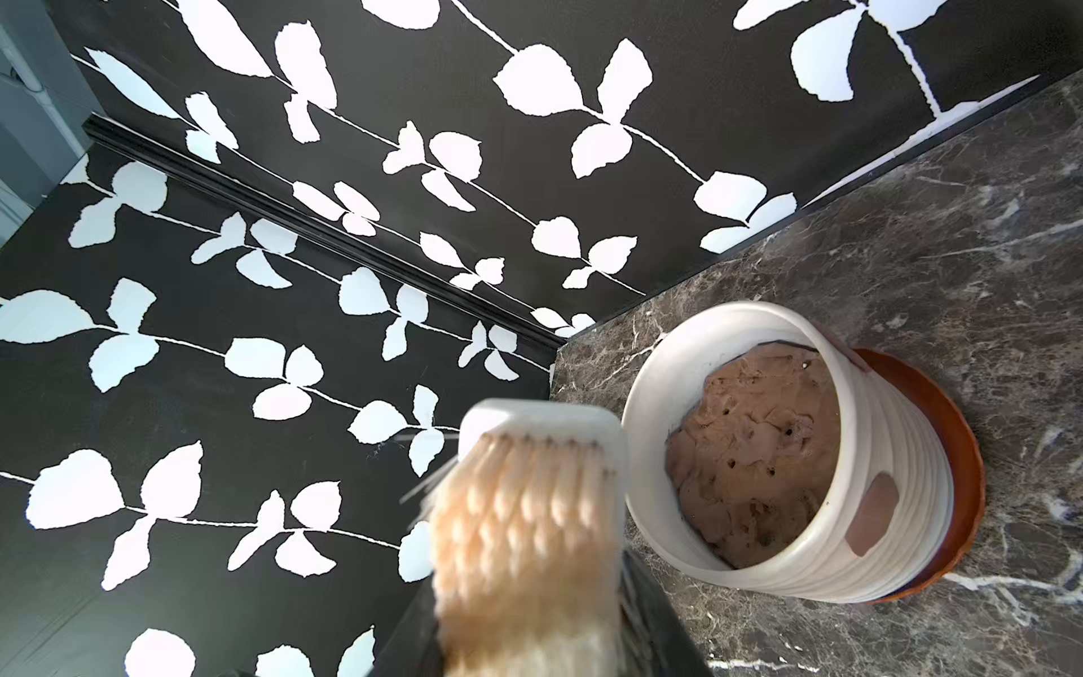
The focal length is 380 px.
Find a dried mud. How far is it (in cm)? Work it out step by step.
Position in the image: (872, 511)
Edges: (856, 555), (891, 476)
Size in pixels = sqrt((891 - 856)**2 + (555 - 476)**2) = 86 px
True size ~ 4.9 cm
Distance = focal length * true size / size in pixels = 380 * 4.9 / 86 = 21.7 cm
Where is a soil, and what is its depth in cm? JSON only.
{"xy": [751, 458], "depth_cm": 31.8}
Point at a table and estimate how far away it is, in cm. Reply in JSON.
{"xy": [965, 204], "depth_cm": 34.7}
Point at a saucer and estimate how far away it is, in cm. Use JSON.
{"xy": [965, 464], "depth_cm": 27.3}
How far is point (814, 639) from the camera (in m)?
0.33
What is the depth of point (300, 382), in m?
0.68
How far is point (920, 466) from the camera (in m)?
0.24
